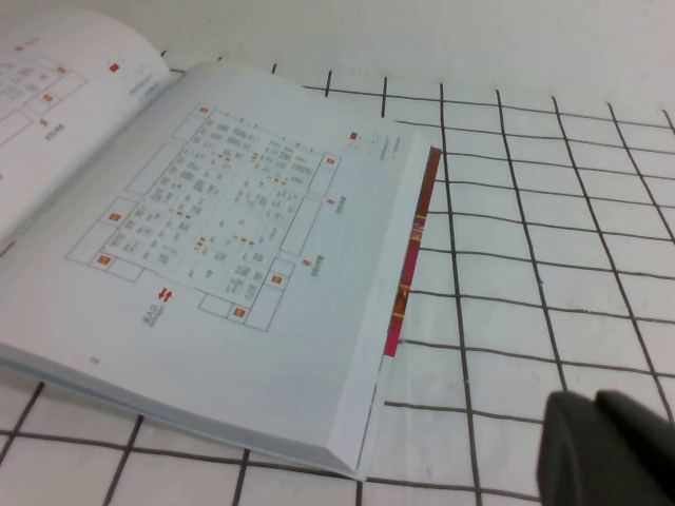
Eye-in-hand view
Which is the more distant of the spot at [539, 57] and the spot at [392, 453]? The spot at [539, 57]
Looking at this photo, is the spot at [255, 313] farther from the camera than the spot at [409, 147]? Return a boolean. False
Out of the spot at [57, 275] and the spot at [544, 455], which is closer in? The spot at [544, 455]
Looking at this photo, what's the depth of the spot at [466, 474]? 10.5 inches
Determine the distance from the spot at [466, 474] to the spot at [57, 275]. 7.8 inches
